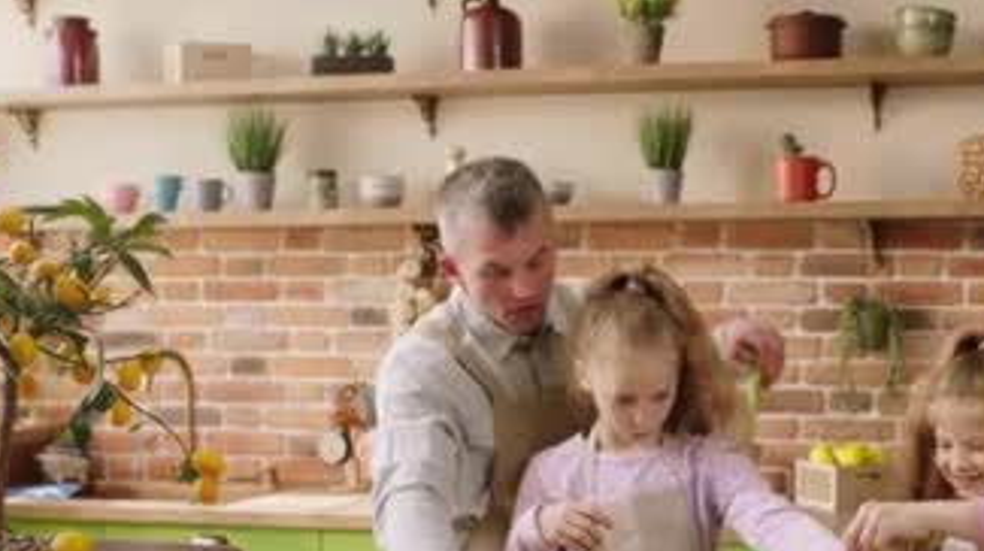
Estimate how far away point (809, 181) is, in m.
4.559
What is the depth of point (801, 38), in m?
4.516
